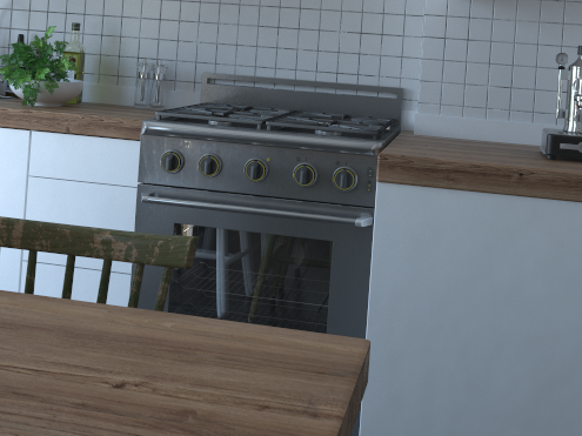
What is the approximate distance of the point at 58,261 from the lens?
326cm

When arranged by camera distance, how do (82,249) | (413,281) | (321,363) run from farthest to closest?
(413,281)
(82,249)
(321,363)

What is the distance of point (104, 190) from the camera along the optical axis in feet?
10.5

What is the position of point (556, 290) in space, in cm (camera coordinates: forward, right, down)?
(268, 66, 17)

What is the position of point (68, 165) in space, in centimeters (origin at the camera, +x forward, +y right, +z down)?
(321, -69, -16)

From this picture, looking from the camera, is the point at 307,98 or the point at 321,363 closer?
the point at 321,363

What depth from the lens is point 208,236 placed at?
119 inches

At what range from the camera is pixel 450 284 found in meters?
2.72

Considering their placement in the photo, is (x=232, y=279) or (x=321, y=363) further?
(x=232, y=279)

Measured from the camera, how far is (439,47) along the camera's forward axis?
130 inches

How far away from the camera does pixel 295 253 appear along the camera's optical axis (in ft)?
9.75

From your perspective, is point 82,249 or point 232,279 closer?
point 82,249

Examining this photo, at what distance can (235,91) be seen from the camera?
3.58 metres

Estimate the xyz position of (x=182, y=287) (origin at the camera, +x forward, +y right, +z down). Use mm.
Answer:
(3046, -312, 195)

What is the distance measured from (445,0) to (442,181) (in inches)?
33.7

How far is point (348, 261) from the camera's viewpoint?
9.65ft

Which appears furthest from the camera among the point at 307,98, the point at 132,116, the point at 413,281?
the point at 307,98

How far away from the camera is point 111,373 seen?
4.52 ft

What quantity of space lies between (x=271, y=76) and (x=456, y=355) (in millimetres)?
1258

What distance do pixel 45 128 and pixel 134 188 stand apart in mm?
342

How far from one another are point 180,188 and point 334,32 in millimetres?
877

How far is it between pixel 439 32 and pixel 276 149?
751mm

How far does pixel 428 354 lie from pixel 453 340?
0.24 ft
